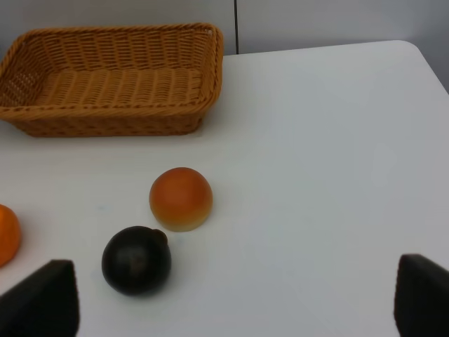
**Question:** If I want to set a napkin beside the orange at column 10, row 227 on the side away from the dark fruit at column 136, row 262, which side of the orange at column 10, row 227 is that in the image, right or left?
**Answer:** left

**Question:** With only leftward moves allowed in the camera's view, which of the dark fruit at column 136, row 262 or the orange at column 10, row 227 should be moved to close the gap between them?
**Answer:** the dark fruit

